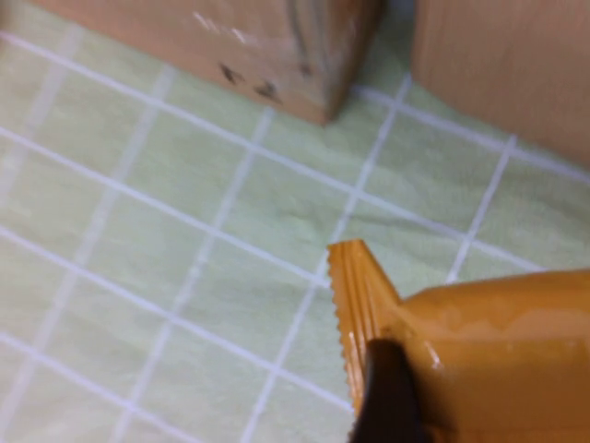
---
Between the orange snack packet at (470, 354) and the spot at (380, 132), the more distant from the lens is the spot at (380, 132).
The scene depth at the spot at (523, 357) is eleven centimetres.
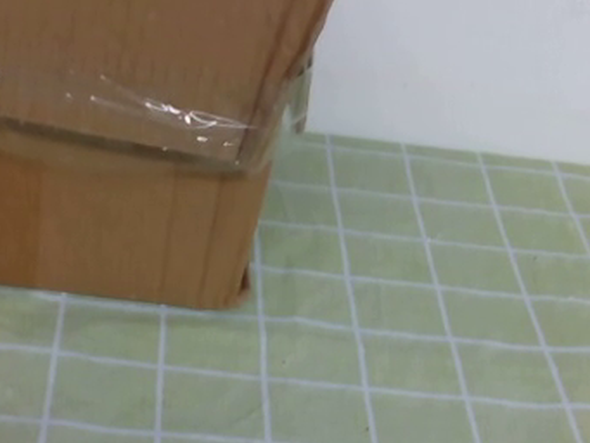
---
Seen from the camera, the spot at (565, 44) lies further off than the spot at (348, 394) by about seventeen centimetres.
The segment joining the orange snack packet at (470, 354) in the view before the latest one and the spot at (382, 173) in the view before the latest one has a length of fifteen centimetres.
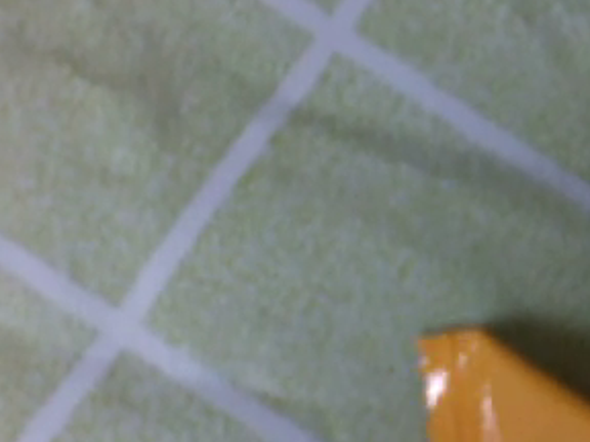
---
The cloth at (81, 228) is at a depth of fifteen centimetres.
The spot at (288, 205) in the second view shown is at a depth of sixty-one centimetres.
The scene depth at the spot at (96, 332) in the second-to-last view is forty-nine centimetres.
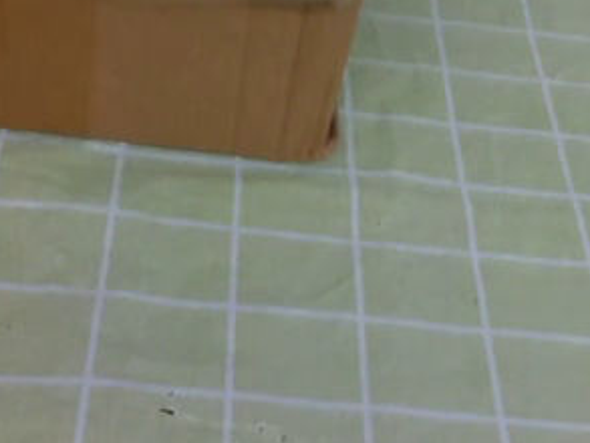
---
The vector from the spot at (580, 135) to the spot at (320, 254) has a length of sixteen centimetres.
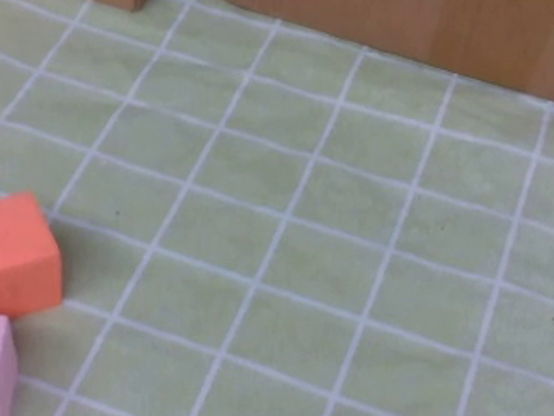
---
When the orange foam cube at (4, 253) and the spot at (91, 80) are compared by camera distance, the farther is the spot at (91, 80).
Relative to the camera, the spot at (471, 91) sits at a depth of fifty-four centimetres.
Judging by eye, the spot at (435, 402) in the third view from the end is thirteen centimetres from the camera.
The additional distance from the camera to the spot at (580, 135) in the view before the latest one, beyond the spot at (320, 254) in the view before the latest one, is eight centimetres.
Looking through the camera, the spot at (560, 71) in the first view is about eighteen centimetres away.
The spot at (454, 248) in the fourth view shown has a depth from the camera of fifty centimetres.
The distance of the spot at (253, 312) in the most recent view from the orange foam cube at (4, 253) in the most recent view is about eleven centimetres.
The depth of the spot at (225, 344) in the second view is fifty-one centimetres.
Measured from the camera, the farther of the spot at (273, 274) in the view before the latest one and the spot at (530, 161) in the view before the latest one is the spot at (530, 161) in the view before the latest one.
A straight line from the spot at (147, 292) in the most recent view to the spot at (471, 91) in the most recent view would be twenty-one centimetres long.
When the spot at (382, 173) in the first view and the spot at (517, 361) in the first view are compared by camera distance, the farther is the spot at (382, 173) in the first view.
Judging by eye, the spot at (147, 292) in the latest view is forty-four centimetres from the camera.
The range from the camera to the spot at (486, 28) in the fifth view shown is fifty-two centimetres.
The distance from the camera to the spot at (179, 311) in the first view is twenty-five centimetres.
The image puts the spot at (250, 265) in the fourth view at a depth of forty-eight centimetres.
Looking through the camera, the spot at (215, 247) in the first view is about twenty-five centimetres away.
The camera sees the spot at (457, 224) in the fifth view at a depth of forty-eight centimetres.
